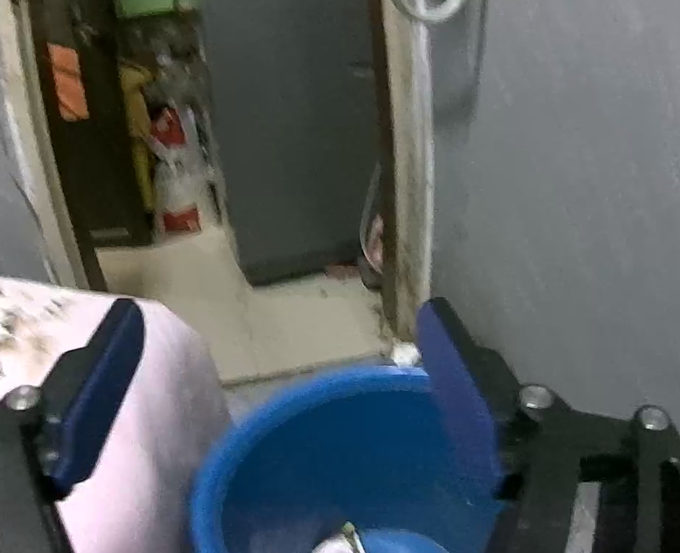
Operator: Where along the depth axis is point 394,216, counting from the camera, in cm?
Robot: 94.5 centimetres
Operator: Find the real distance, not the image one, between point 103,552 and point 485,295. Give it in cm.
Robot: 83.8 centimetres
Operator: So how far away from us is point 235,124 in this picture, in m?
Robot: 1.047 metres
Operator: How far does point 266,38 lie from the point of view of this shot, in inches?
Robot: 38.1 inches
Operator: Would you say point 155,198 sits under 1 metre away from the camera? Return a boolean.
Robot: False
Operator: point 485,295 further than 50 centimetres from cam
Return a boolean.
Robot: True
